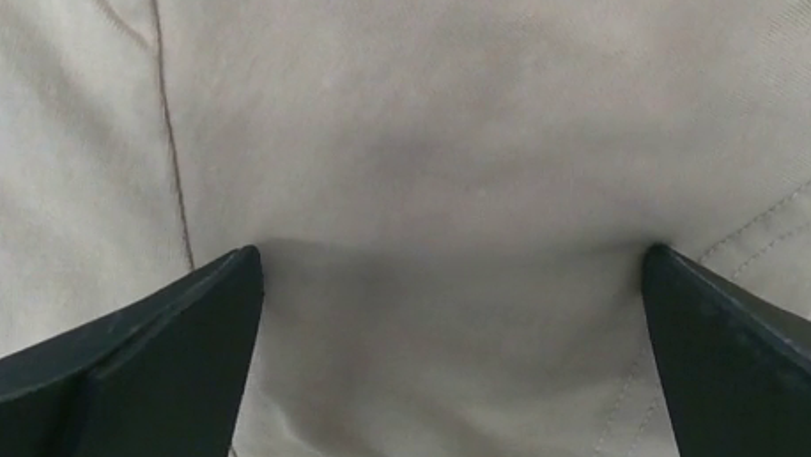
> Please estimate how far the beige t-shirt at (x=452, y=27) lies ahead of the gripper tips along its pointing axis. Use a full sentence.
Along the gripper's pointing direction, the beige t-shirt lies ahead of the fingertips by 25 mm.
